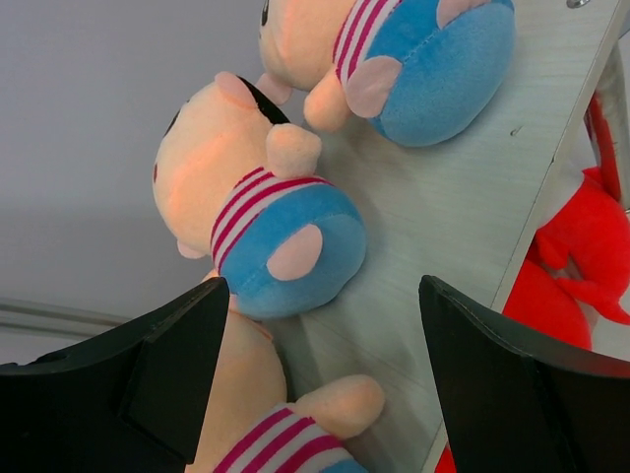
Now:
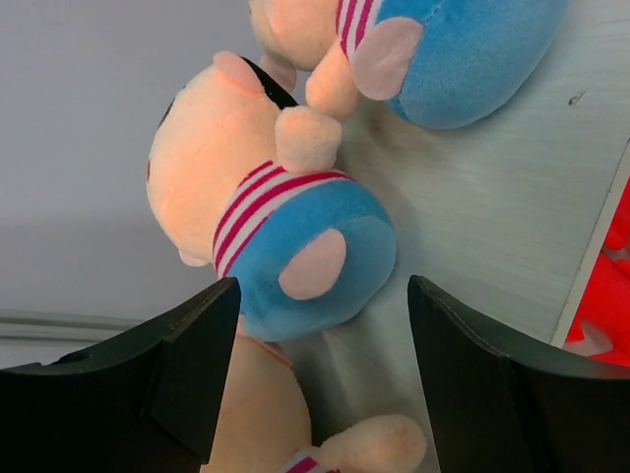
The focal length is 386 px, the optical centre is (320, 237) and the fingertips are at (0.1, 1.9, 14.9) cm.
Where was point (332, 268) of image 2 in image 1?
[311, 255]
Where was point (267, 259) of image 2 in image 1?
[257, 248]
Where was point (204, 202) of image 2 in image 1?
[204, 201]
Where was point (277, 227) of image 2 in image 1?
[266, 222]
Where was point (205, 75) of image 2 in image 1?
[206, 92]
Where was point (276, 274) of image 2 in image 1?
[264, 260]
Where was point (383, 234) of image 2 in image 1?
[354, 229]
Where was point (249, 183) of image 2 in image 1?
[243, 185]
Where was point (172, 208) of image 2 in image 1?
[175, 205]
